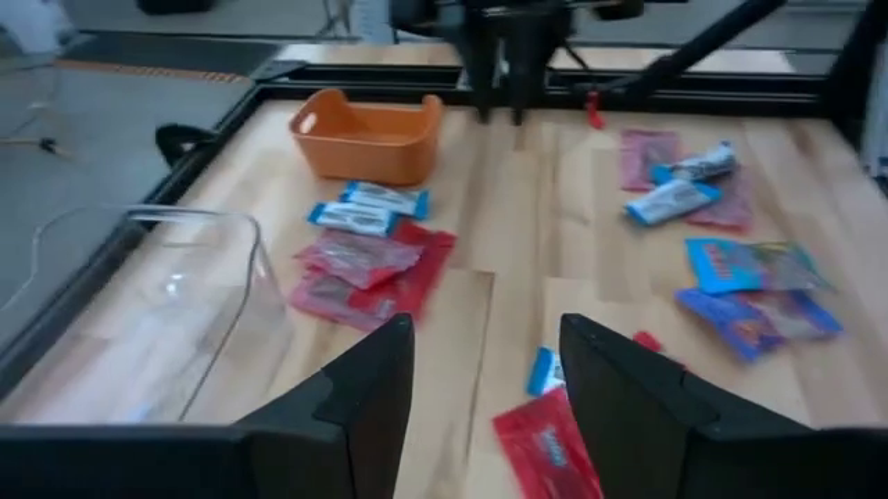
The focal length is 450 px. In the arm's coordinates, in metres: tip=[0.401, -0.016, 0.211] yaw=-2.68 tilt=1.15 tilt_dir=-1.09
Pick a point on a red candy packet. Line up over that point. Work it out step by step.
Red candy packet: pixel (537, 431)
Where the gripper would land: below the picture
Gap right in the picture ≈ 0.039 m
Gap up in the picture ≈ 0.065 m
Picture right, in the arm's axes = (cos(yaw), sin(yaw)) = (cos(-2.68), sin(-2.68)) = (-0.895, -0.445)
Picture up, in the arm's axes = (-sin(yaw), cos(yaw)) = (0.445, -0.895)
Move = gap right × picture right + gap up × picture up = 0.039 × (-0.895, -0.445) + 0.065 × (0.445, -0.895) = (-0.006, -0.076) m
Target = tip + move = (0.401, -0.016) + (-0.006, -0.076) = (0.395, -0.092) m
Length of the move = √((-0.006)² + (-0.076)²) = 0.076 m
Already lined up (within 0.02 m)? 0.076 ≥ 0.02, so no
